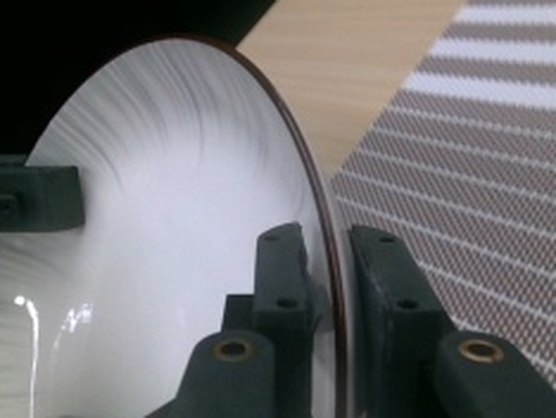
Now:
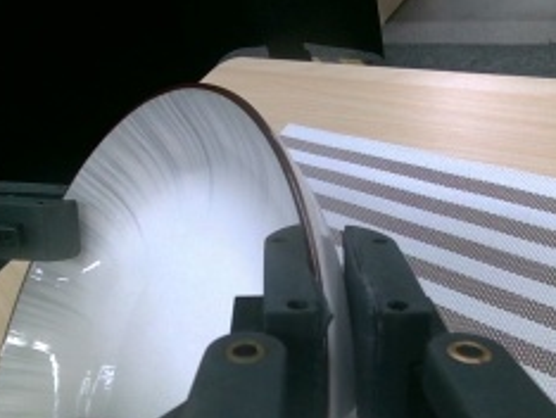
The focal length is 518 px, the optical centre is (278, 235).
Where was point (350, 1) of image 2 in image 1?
out of view
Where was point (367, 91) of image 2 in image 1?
out of view
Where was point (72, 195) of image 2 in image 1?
moved
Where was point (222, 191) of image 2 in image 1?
moved
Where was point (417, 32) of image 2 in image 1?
out of view
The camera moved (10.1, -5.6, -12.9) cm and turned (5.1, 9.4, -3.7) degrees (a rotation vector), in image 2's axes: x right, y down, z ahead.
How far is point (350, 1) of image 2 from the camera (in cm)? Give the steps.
In image 1: out of view, so can't triangulate
Depth by eye ≈ 132.5 cm
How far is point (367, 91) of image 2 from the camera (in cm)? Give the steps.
In image 1: out of view, so can't triangulate
Depth by eye ≈ 42.3 cm
